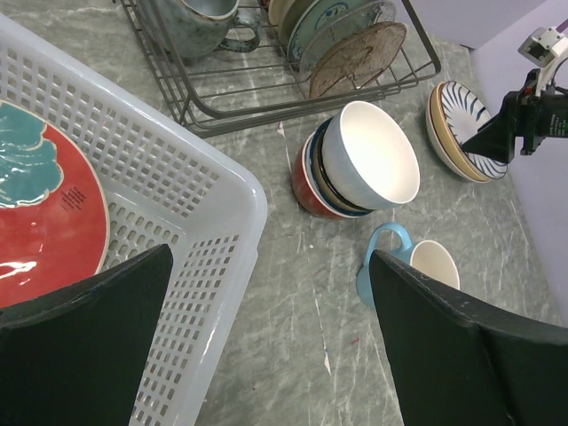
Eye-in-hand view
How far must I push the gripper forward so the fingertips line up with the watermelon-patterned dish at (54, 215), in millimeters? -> Looks like 96 mm.
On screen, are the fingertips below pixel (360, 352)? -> No.
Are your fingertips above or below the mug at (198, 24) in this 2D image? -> In the 2D image, the fingertips are below the mug at (198, 24).
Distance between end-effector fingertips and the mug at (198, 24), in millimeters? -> About 282 mm straight-line.
